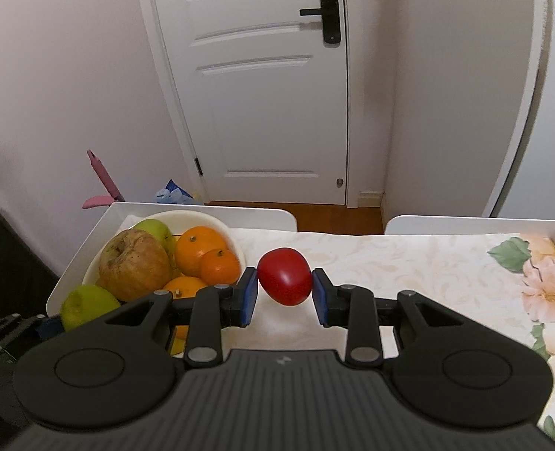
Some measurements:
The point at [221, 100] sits 43 in from the camera.
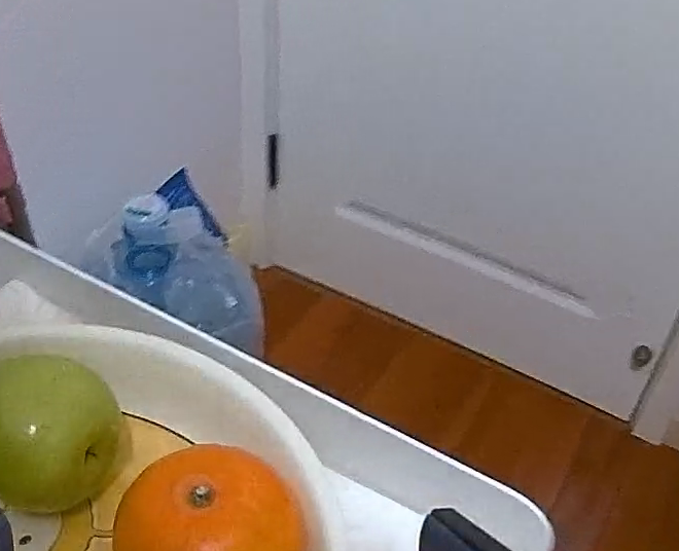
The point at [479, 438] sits 50 in from the camera.
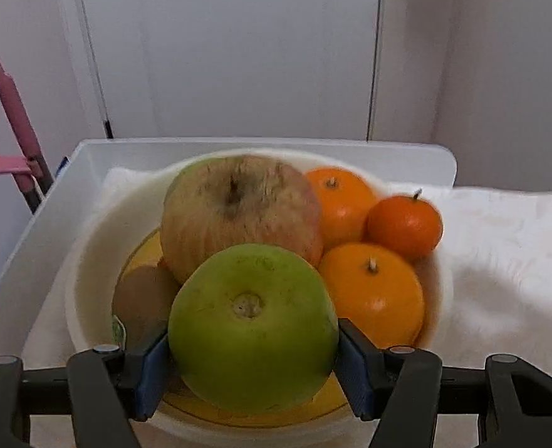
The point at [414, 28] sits 42 in from the camera.
